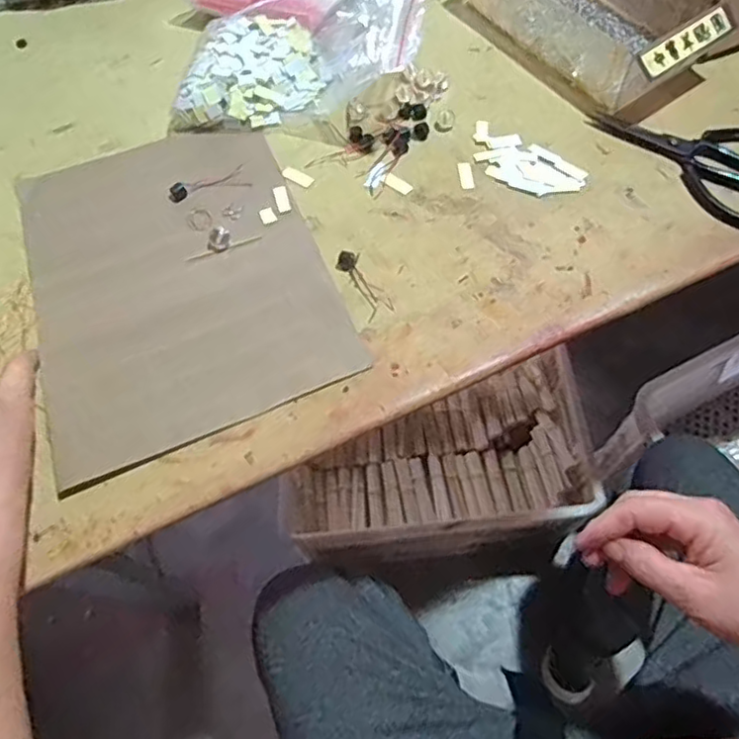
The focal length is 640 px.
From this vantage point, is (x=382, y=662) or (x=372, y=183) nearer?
(x=372, y=183)

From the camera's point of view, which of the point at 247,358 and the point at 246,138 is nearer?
the point at 247,358

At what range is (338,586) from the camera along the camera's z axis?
0.660 m

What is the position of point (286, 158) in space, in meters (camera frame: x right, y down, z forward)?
(-0.071, -0.184, 0.535)

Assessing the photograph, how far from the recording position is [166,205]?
518 mm

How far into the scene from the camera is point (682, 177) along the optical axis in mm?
502

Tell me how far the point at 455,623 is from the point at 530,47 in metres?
0.878

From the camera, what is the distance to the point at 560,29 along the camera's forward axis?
0.555 metres

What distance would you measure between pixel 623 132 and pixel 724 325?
899 mm

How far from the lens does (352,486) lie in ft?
3.350

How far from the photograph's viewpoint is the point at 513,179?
20.14 inches

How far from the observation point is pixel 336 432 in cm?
42.8

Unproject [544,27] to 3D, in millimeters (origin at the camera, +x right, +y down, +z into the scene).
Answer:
(170, -332, 565)

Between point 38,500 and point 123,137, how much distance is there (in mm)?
309

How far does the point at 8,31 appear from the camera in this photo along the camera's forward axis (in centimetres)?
62.5

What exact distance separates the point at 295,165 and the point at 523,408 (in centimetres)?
62.6

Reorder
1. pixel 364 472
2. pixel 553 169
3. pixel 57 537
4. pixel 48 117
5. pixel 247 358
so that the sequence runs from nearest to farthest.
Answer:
pixel 57 537, pixel 247 358, pixel 553 169, pixel 48 117, pixel 364 472

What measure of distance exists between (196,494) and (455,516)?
23.97 inches

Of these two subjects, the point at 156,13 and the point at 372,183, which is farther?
the point at 156,13

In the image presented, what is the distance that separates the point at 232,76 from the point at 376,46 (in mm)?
136

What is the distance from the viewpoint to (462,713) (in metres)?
0.571

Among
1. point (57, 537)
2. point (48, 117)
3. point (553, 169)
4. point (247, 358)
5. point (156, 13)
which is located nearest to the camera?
point (57, 537)

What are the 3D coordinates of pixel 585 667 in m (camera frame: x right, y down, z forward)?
(0.319, 0.423, 1.007)
